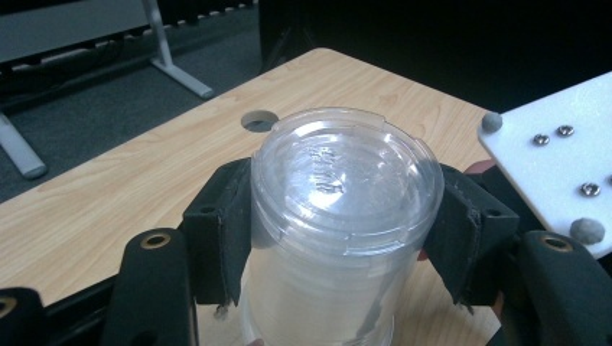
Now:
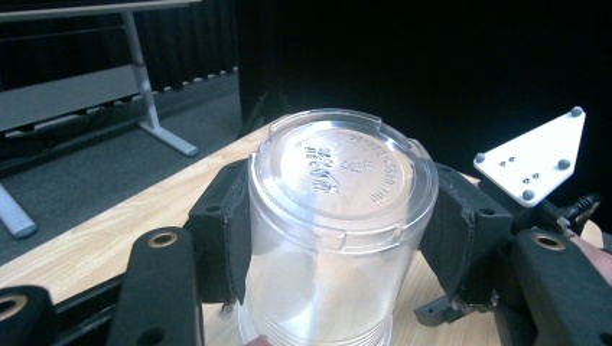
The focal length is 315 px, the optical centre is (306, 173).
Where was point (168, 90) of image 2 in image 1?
[182, 23]
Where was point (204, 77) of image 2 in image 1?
[221, 10]
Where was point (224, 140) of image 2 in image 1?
[241, 81]
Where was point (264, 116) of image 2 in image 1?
[287, 55]
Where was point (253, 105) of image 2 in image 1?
[274, 43]
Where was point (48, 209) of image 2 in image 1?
[58, 150]
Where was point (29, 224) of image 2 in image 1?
[39, 164]
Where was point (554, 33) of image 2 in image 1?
out of view
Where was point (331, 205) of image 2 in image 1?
moved
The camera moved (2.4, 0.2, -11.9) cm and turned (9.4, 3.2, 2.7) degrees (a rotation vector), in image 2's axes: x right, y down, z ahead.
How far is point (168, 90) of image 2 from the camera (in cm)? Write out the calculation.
Match in image 1: (182, 23)
Lens distortion: small
Corrected for the turn = (182, 23) rotated by (-9.4, -3.2, -2.7) degrees = (164, 86)
Shift in x = 164 - 168 = -4 px, too small to triangulate
Depth by eye ~ 230.0 cm
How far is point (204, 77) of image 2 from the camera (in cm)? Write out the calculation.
Match in image 1: (221, 10)
Lens distortion: small
Corrected for the turn = (221, 10) rotated by (-9.4, -3.2, -2.7) degrees = (202, 73)
Shift in y = 73 - 77 = -4 px, too small to triangulate
Depth by eye ~ 251.3 cm
